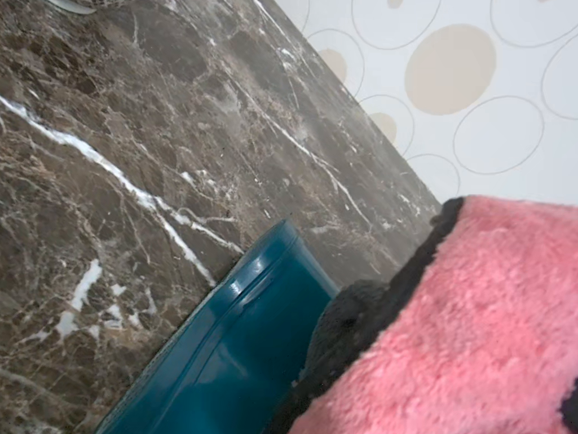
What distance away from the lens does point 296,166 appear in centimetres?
35.2

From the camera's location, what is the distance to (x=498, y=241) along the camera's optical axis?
0.128 meters

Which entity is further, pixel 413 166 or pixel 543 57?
pixel 413 166

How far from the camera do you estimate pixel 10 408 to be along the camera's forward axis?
118 mm

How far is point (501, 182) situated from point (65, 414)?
2.089ft

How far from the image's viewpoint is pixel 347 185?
16.05 inches

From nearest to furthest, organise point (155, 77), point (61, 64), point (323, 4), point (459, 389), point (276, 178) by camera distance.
point (459, 389), point (61, 64), point (155, 77), point (276, 178), point (323, 4)

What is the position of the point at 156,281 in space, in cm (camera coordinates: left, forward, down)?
(7.0, 18.9, 3.2)

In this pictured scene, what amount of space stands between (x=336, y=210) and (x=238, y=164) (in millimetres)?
116

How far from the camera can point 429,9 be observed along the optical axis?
0.530 metres

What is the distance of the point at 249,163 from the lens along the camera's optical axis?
0.989 ft

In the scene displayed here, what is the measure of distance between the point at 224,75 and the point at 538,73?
0.414 meters

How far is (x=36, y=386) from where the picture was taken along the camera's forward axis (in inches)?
5.02

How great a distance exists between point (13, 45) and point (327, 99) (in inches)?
13.79

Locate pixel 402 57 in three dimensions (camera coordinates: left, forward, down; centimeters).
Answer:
(-14.5, 56.0, -19.5)

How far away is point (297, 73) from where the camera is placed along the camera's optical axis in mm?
457

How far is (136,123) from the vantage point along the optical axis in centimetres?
23.4

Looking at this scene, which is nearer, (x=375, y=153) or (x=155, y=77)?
(x=155, y=77)

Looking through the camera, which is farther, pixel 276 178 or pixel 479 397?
pixel 276 178

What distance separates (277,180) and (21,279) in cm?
20.9

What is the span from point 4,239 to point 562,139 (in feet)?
2.125

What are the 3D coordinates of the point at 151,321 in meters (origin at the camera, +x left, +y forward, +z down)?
(0.068, 0.176, 0.049)

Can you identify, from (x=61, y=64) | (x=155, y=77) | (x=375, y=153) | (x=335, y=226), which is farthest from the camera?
(x=375, y=153)
